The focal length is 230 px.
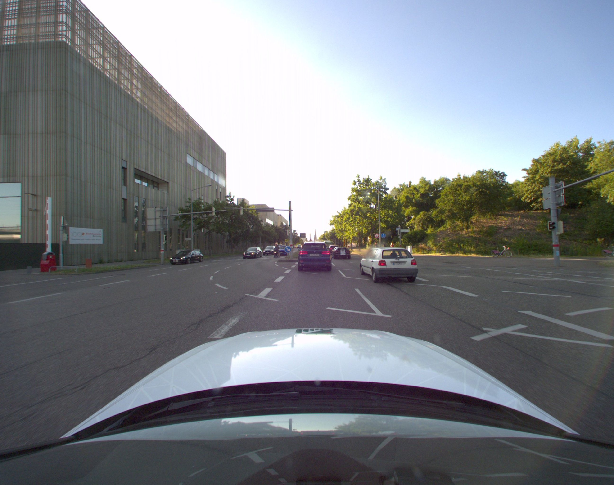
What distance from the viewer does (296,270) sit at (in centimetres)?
1397

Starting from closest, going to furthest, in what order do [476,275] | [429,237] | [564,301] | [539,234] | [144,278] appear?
[564,301]
[476,275]
[144,278]
[539,234]
[429,237]

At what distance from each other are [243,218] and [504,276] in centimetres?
4384

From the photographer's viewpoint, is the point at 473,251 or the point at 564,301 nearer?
the point at 564,301

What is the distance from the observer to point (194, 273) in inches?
559

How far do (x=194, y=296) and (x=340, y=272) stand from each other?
25.2 ft

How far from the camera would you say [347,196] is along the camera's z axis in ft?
121

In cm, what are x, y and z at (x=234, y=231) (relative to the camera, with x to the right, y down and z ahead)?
(-1592, -204, 4762)

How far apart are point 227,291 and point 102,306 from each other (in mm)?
3236

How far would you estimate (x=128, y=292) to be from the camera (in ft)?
27.1

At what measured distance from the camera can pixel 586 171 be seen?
96.5 feet

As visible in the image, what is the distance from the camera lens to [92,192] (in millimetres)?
24656

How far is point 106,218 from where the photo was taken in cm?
2620

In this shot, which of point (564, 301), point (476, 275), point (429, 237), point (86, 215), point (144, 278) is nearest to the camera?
point (564, 301)

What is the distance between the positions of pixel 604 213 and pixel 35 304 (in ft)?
140

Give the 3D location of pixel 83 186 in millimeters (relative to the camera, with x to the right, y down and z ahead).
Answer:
(-23525, -5526, 23768)

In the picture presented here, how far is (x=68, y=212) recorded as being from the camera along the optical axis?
2221cm

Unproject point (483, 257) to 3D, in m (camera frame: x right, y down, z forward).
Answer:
(17.19, 1.58, 22.89)

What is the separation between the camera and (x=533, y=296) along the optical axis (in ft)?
20.8

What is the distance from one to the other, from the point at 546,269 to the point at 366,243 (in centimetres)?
6106

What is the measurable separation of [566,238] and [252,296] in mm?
36665

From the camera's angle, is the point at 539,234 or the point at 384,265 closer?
the point at 384,265

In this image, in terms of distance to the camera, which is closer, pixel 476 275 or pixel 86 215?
pixel 476 275
